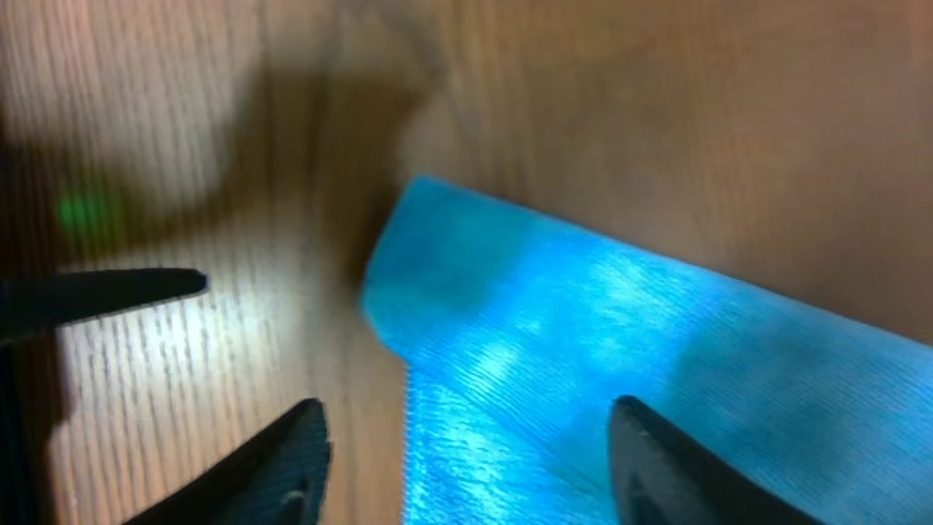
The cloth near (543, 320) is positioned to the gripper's right.
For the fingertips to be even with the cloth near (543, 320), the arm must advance 91 millimeters.
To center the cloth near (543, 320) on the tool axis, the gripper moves 32 millimeters right and 29 millimeters down.
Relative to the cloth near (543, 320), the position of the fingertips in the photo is lower.
